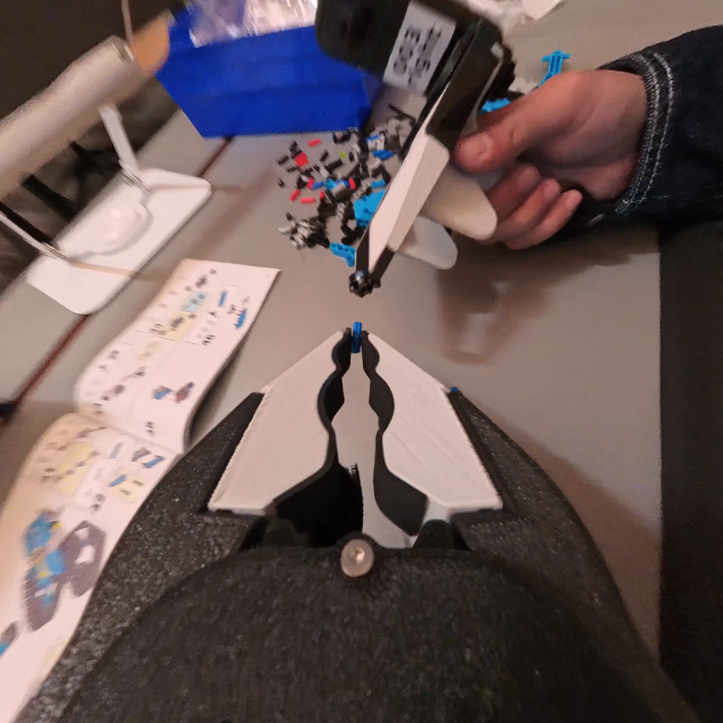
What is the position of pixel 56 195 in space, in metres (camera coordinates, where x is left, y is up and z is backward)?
(1.446, 0.788, -1.437)

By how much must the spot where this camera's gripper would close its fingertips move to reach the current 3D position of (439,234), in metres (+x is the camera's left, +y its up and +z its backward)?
(-0.049, 0.066, -0.038)

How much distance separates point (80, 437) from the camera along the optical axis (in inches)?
9.73

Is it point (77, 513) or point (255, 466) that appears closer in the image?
point (255, 466)

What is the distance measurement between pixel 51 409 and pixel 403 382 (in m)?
0.358

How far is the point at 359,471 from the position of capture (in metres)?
0.199

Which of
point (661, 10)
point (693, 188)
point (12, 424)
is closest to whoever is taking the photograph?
point (693, 188)

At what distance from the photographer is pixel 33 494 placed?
0.771 ft

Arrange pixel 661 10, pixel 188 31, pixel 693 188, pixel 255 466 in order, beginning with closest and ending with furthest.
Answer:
pixel 255 466, pixel 693 188, pixel 661 10, pixel 188 31

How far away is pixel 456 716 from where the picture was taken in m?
0.037

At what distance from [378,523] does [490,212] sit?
187 mm

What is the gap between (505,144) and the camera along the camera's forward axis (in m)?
0.151

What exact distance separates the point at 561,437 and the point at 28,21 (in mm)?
487

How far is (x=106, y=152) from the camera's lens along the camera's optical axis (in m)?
1.846

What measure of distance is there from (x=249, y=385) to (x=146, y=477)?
95 mm

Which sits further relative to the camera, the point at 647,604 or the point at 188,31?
the point at 188,31

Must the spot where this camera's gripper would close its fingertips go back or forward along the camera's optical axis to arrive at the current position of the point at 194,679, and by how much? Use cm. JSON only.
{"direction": "back", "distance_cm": 11.3}

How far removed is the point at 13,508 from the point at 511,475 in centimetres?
36.1

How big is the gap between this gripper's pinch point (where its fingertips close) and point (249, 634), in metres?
0.123

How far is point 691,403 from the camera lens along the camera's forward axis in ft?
0.535

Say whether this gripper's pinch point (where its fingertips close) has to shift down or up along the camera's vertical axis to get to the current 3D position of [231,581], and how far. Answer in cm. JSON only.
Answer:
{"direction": "down", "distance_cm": 4.9}

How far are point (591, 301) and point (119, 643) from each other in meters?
0.275

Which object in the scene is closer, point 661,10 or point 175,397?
point 175,397

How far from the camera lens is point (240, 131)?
433 mm

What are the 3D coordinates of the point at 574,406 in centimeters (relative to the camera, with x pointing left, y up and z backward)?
(-13.2, -2.8, -18.8)

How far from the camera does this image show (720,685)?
11.7cm

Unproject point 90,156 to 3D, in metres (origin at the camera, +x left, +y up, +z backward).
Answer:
(1.599, 1.208, -1.787)
